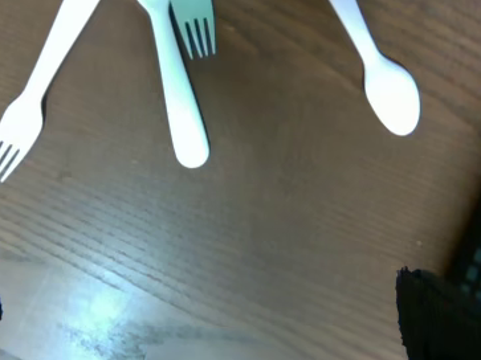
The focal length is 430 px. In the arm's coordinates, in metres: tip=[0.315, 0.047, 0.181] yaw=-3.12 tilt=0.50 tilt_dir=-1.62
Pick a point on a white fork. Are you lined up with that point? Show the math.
White fork: pixel (17, 133)
Spot straight below the gripper: (179, 202)
Offset right in the picture: about -0.107 m
Offset up in the picture: about 0.044 m
Picture right, in the arm's axes = (cos(yaw), sin(yaw)) = (cos(-3.12), sin(-3.12)) = (-1.000, -0.022)
Picture up, in the arm's axes = (-sin(yaw), cos(yaw)) = (0.022, -1.000)
Move = offset right * picture right + offset up * picture up = -0.107 * (-1.000, -0.022) + 0.044 * (0.022, -1.000) = (0.108, -0.042) m
Goal = tip + move = (0.315, 0.047) + (0.108, -0.042) = (0.423, 0.005) m
Distance to move = sqrt(0.108^2 + (-0.042)^2) = 0.116 m
Lined up (within 0.02 m)? 0.116 >= 0.02, so no
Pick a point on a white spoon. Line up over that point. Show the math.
White spoon: pixel (391, 89)
Spot straight below the gripper: (179, 202)
Offset right in the picture: about 0.141 m
Offset up in the picture: about 0.077 m
Picture right, in the arm's axes = (cos(yaw), sin(yaw)) = (cos(-3.12), sin(-3.12)) = (-1.000, -0.022)
Picture up, in the arm's axes = (-sin(yaw), cos(yaw)) = (0.022, -1.000)
Move = offset right * picture right + offset up * picture up = 0.141 * (-1.000, -0.022) + 0.077 * (0.022, -1.000) = (-0.139, -0.080) m
Goal = tip + move = (0.315, 0.047) + (-0.139, -0.080) = (0.176, -0.033) m
Distance to move = sqrt((-0.139)^2 + (-0.080)^2) = 0.160 m
Already lined up (within 0.02 m)? 0.160 >= 0.02, so no
